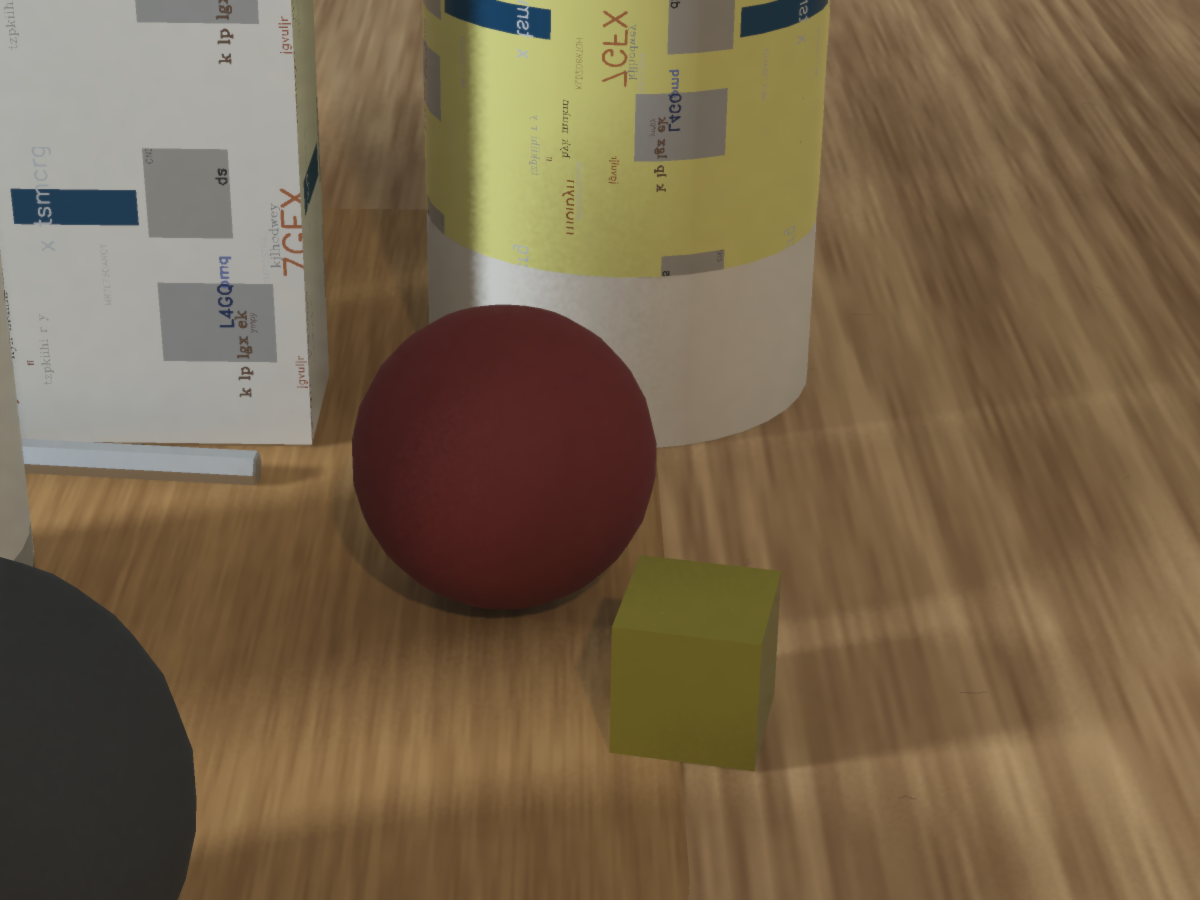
Not the length, the width: how wide is the ball seen at <504, 456>? -> Roughly 5.5 cm
